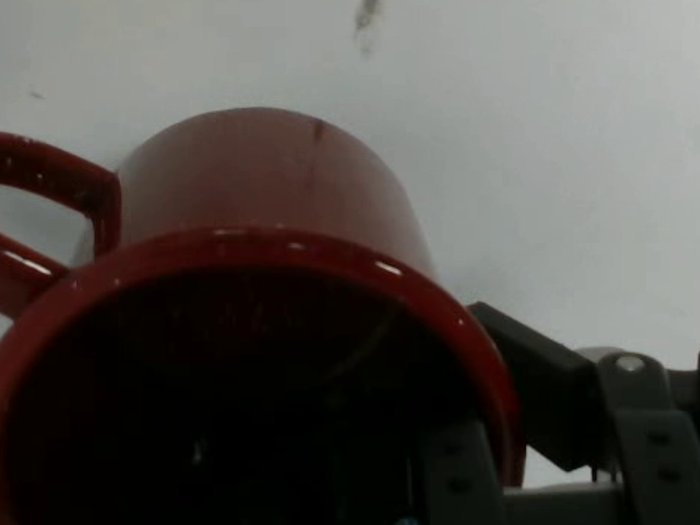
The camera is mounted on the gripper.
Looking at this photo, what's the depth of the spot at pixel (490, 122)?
I'd say 29.5 centimeters.
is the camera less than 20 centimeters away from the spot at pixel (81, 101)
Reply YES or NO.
NO.
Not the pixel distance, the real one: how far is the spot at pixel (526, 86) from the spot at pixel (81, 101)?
Best guess: 14.7 centimeters.
